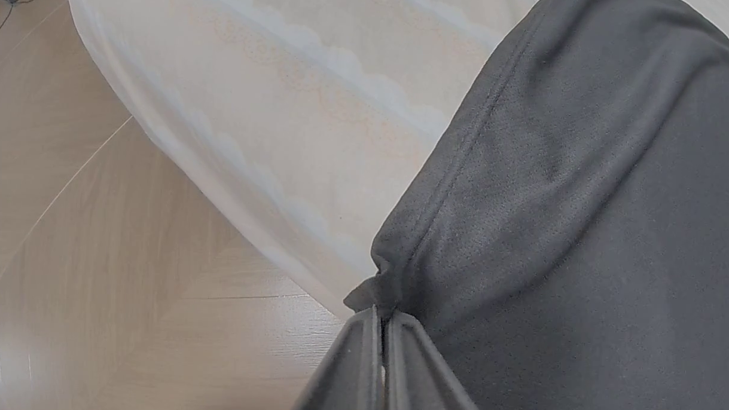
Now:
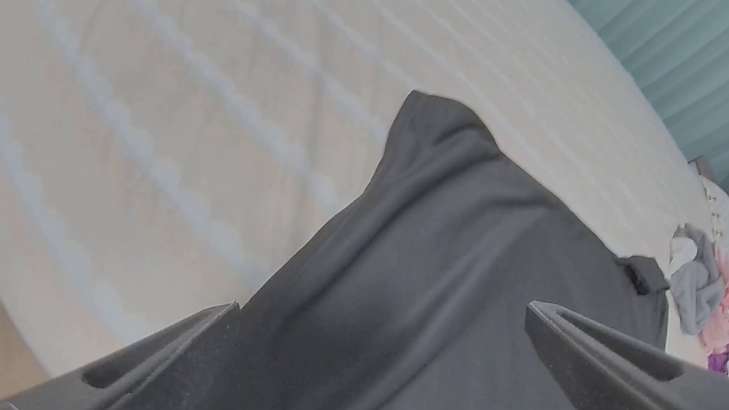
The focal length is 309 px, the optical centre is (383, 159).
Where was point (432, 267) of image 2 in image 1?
[634, 51]
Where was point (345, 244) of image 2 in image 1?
[560, 16]
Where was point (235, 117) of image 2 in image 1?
out of view
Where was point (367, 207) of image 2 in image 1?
out of view
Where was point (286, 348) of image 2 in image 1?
[539, 97]
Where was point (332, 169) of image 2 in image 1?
out of view
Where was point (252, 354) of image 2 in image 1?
[510, 101]
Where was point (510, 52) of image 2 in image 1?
out of view
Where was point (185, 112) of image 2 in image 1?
out of view
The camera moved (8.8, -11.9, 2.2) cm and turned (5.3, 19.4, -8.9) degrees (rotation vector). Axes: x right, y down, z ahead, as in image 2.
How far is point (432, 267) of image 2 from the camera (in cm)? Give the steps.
In image 1: (634, 51)
Lens distortion: too large to triangulate
Depth by eye ≈ 22.6 cm
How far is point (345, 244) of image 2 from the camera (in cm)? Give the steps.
In image 1: (560, 16)
Lens distortion: too large to triangulate
Depth by eye ≈ 19.7 cm
